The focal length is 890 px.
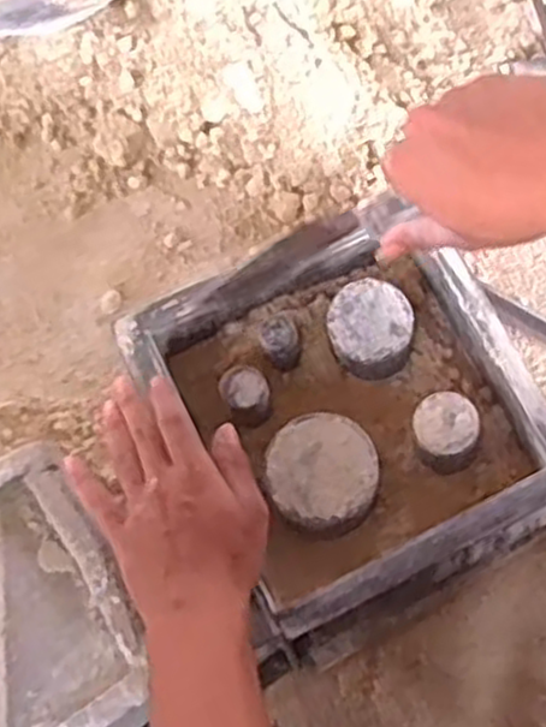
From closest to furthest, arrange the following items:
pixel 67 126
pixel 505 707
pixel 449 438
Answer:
pixel 449 438
pixel 505 707
pixel 67 126

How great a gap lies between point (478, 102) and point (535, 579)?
15.43 inches

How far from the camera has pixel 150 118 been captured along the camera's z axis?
79.1 cm

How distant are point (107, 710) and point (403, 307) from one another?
12.55 inches

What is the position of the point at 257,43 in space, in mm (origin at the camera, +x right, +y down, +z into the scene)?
(-11, -272, 752)

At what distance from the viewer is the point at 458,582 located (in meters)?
0.66

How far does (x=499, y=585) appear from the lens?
2.161ft

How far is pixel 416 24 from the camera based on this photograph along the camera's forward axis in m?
0.80

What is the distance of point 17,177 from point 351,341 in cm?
38.6

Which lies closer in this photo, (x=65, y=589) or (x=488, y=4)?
(x=65, y=589)

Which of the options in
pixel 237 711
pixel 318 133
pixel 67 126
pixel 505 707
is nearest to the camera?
pixel 237 711

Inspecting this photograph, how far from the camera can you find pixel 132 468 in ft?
1.88

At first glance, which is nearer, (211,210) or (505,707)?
(505,707)

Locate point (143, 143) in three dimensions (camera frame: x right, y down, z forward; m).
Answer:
(-0.111, -0.194, 0.795)

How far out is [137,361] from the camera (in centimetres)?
61.9

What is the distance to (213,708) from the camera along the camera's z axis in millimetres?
415

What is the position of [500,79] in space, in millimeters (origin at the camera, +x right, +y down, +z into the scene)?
(110, -136, 411)

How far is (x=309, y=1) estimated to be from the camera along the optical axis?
78.7cm

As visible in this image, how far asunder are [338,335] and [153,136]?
0.980ft

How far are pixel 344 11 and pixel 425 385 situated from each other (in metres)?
0.39

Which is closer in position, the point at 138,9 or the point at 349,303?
the point at 349,303

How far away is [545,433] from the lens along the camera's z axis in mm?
564

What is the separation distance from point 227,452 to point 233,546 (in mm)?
68
